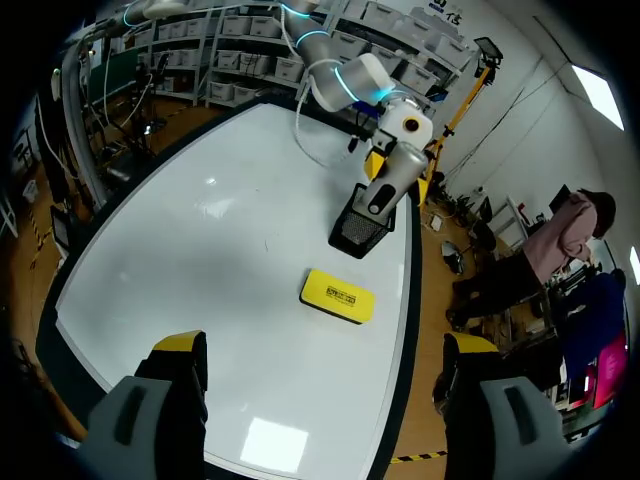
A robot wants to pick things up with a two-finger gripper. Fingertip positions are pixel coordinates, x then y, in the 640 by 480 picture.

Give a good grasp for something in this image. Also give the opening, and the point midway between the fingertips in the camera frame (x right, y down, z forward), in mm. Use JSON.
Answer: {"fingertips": [[326, 324], [346, 279]], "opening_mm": 85, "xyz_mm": [18, 86, 316]}

